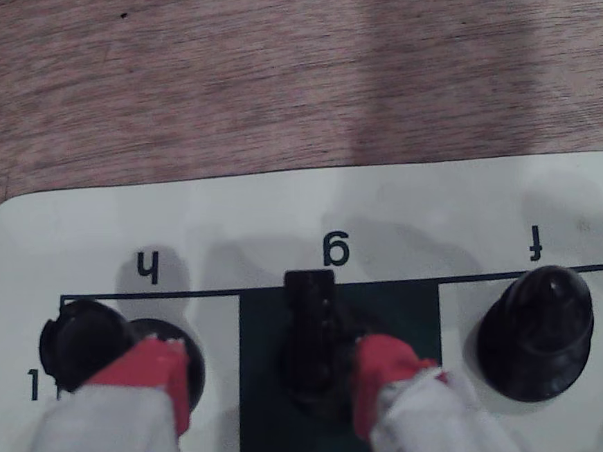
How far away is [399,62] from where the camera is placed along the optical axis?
0.573ft

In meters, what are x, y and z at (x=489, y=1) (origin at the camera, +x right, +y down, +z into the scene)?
(0.041, -0.048, 0.175)

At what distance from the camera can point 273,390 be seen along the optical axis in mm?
158

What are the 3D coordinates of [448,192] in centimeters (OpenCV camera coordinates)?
(2.8, -0.6, 16.3)

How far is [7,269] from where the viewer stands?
0.578 feet

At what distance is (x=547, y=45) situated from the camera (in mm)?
170

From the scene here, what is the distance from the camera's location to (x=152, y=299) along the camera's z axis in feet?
0.551

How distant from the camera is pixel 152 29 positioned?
18.9cm

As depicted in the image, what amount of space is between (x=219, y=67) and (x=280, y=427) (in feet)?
0.255

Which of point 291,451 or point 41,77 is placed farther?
point 41,77

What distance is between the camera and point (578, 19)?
0.170m

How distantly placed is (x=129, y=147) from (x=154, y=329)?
0.042 metres

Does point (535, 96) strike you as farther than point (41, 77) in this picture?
No

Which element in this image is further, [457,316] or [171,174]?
[171,174]

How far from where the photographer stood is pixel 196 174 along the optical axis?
17.6 centimetres

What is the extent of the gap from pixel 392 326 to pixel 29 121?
3.74 inches

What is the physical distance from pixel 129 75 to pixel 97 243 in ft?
0.129

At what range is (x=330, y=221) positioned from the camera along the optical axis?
0.166m

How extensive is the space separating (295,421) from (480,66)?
0.264ft

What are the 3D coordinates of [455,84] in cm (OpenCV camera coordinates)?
(3.2, -2.9, 17.1)

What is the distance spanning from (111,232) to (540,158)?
8.8 cm
